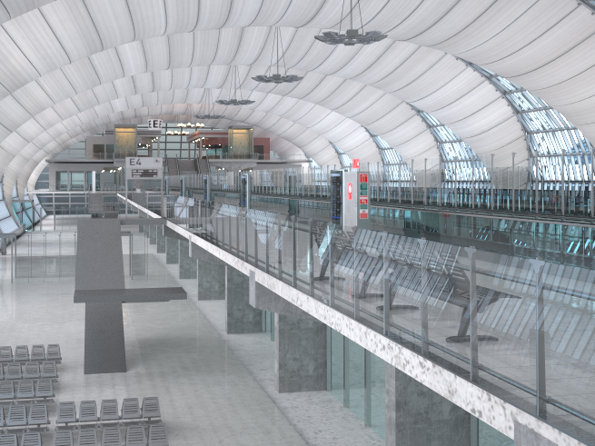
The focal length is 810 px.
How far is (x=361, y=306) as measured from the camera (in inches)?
355

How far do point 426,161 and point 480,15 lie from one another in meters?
30.6

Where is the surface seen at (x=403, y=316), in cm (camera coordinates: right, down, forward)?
(101, 89, 783)

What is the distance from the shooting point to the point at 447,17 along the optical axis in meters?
50.5

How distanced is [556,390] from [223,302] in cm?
3966

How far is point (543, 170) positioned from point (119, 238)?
729 inches

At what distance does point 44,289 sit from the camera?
4859cm

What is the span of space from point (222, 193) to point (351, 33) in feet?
42.5

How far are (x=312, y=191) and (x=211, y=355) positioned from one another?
27.6ft

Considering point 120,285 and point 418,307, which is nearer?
point 418,307

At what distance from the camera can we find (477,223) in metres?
16.5

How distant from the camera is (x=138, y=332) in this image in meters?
35.1

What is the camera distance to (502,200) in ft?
61.0

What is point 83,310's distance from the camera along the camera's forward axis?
40872 millimetres

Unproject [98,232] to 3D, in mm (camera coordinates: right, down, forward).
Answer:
(-7773, 354, 31265)

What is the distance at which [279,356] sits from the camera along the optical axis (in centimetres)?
2556

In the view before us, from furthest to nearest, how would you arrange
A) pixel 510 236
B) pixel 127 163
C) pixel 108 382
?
pixel 127 163 → pixel 108 382 → pixel 510 236

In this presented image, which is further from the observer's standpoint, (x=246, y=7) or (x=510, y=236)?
(x=246, y=7)

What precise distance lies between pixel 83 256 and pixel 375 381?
12.8m

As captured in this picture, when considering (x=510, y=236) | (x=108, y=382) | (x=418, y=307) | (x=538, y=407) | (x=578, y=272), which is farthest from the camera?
(x=108, y=382)

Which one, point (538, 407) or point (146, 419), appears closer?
point (538, 407)

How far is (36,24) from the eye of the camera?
42.8 meters

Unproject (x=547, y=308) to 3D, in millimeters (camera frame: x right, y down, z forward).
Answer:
(1632, 555, 5383)
